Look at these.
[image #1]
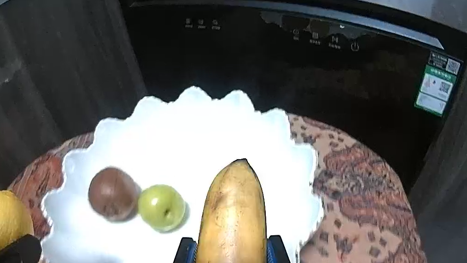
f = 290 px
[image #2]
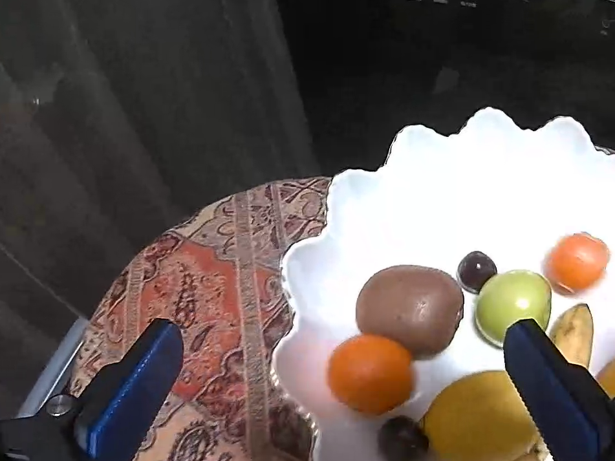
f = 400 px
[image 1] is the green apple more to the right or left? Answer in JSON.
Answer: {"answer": "left"}
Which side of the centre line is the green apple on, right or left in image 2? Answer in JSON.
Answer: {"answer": "right"}
